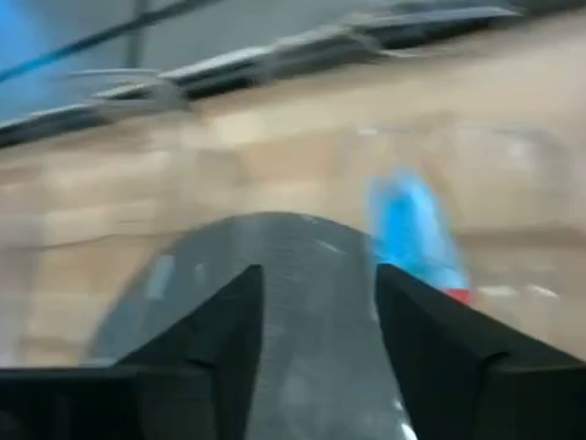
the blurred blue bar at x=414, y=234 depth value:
25.9 cm
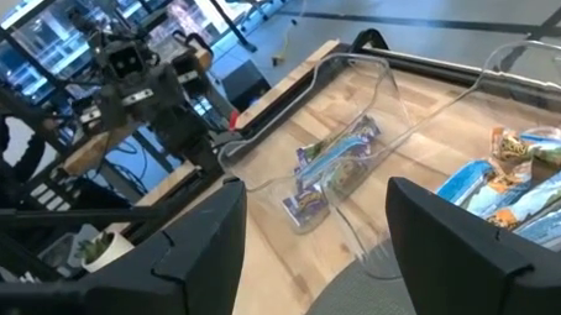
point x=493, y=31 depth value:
211.1 cm
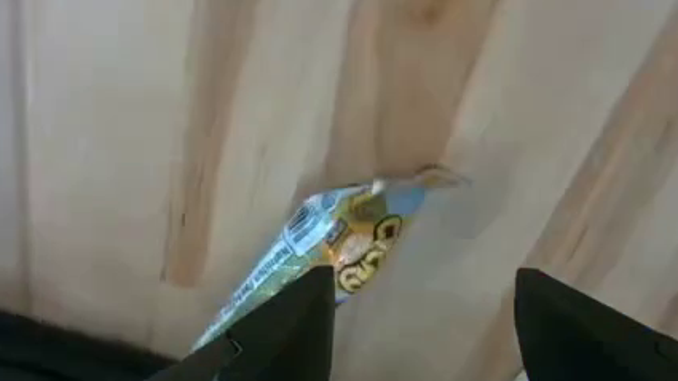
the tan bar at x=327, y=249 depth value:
17.0 cm
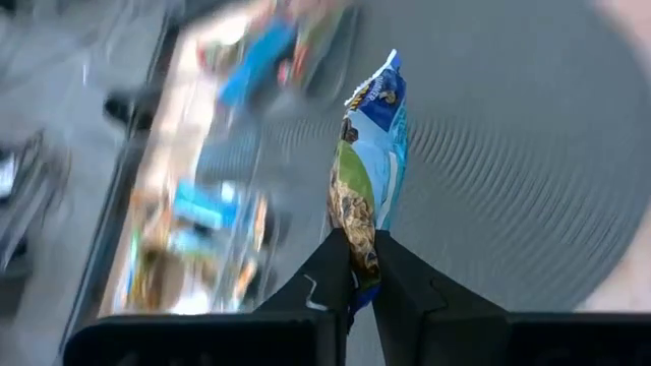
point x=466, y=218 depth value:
21.4 cm
